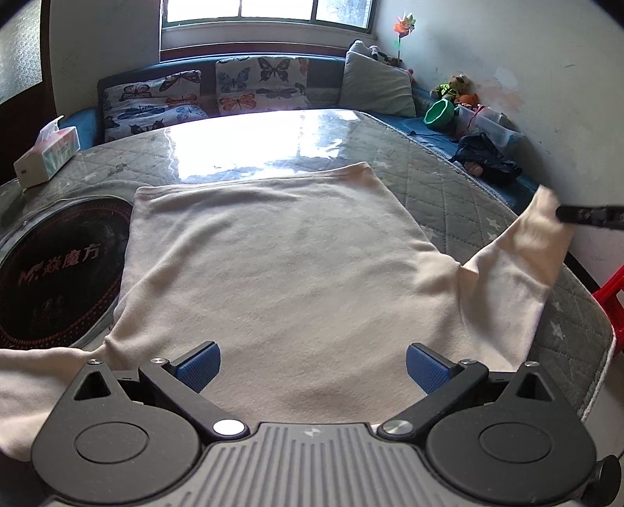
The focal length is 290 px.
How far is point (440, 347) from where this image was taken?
186mm

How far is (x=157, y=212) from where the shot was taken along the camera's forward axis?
25.8 cm

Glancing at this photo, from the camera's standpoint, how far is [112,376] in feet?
0.240

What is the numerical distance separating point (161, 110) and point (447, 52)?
2145 mm

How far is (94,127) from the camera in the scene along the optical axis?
1.059 meters

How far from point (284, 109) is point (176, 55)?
940 mm

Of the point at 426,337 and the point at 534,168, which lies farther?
the point at 534,168

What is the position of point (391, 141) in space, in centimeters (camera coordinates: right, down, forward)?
(14.6, -24.5, 48.7)

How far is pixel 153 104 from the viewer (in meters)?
1.236

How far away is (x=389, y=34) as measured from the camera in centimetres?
204.1

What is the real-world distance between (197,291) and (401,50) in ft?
9.558

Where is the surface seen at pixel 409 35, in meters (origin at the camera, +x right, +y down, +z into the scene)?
(0.875, -2.161, 1.858)

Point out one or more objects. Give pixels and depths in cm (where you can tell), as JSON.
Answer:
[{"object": "quilted grey table", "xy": [449, 187], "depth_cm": 38.3}, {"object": "black round mat", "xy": [55, 273]}, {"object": "tissue box", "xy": [47, 154]}, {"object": "red stool", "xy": [612, 293]}]

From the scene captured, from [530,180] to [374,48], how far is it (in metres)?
1.551

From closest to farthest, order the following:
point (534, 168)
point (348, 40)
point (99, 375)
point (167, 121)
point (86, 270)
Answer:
point (99, 375) < point (86, 270) < point (167, 121) < point (534, 168) < point (348, 40)

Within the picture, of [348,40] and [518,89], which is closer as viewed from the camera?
[518,89]

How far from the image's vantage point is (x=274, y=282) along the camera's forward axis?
0.214 meters

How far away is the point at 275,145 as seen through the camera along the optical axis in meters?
0.408
